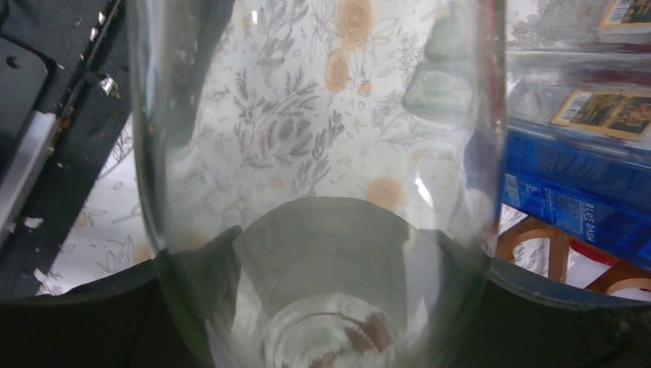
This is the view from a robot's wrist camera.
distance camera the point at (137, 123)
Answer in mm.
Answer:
230
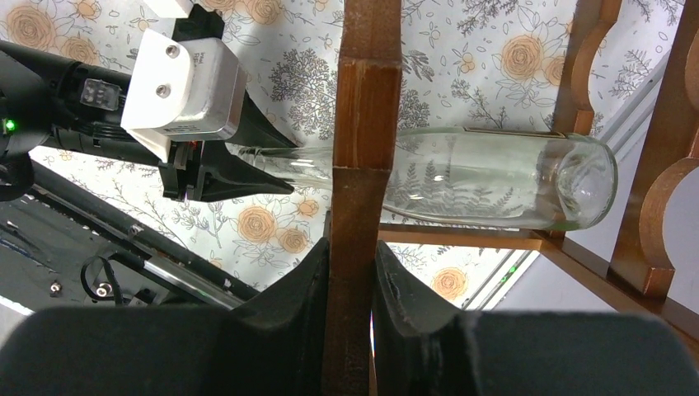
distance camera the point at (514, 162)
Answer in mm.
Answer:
311
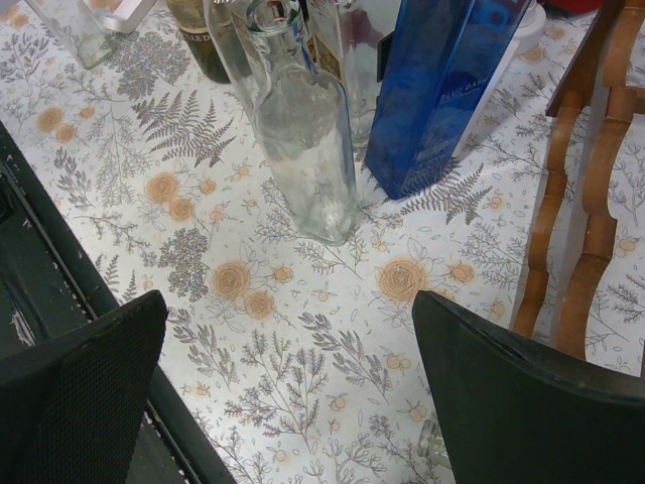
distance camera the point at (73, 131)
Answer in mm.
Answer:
548
